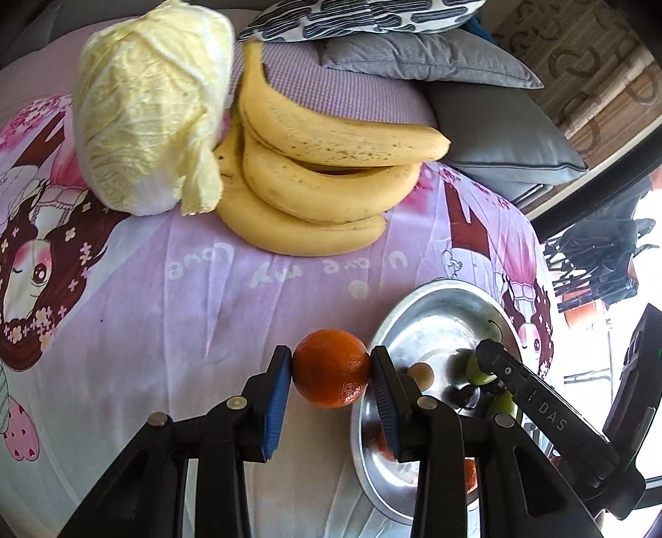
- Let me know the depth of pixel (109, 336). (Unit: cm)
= 14.3
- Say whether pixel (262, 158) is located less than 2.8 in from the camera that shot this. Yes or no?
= no
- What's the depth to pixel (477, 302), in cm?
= 24.5
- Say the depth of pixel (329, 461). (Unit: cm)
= 16.5
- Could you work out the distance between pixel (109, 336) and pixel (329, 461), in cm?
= 19.4
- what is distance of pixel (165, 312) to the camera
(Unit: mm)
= 166
